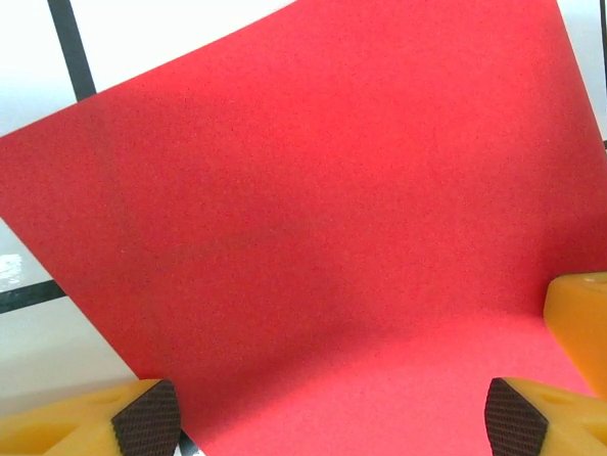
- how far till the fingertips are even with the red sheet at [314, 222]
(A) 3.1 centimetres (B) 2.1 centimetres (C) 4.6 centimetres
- (A)
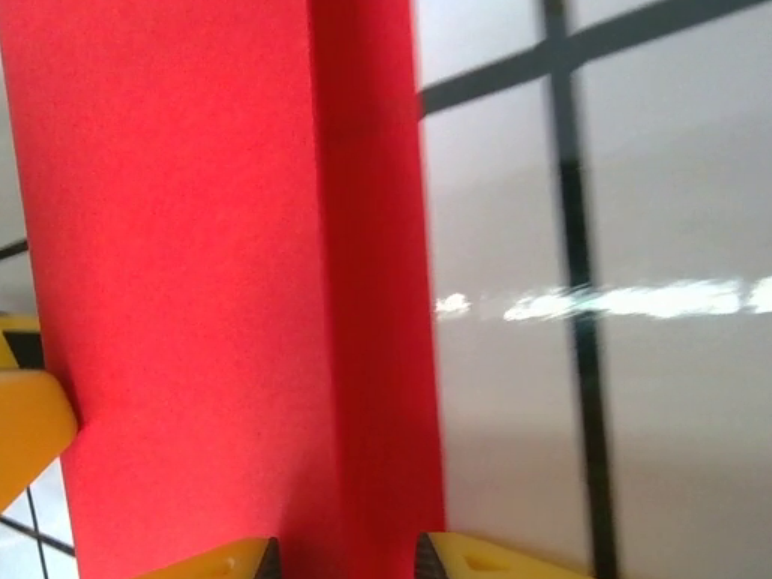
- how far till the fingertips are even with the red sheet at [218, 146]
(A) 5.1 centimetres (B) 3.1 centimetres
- (B)
